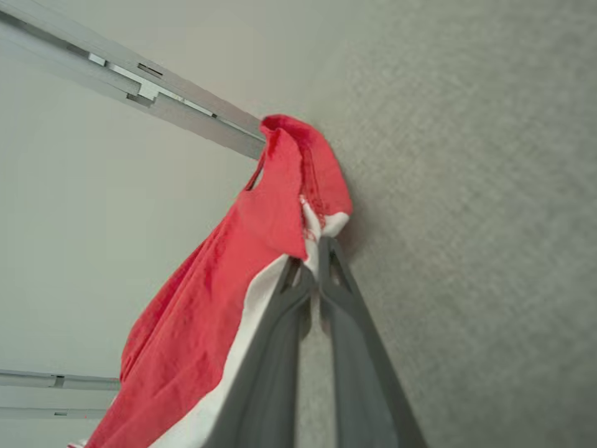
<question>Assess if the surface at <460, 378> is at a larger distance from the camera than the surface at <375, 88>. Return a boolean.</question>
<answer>False</answer>
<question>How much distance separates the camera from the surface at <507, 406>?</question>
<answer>It's 0.075 m away.</answer>
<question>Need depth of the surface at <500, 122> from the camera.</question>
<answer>0.102 m.</answer>
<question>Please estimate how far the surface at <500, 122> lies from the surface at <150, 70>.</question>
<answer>About 0.488 m.</answer>
